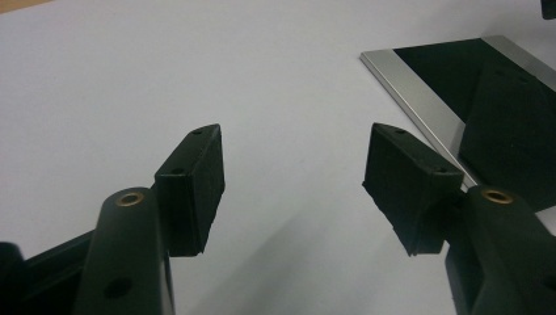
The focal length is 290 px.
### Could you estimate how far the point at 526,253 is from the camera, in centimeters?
It's about 5.3cm away.

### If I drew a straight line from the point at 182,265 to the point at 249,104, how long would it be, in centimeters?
Close to 11.3cm.

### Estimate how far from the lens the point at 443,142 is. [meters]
The depth is 0.189m.

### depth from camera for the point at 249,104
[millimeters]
That's 197mm.

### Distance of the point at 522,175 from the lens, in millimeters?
174mm or so.

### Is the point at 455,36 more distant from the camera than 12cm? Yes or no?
Yes

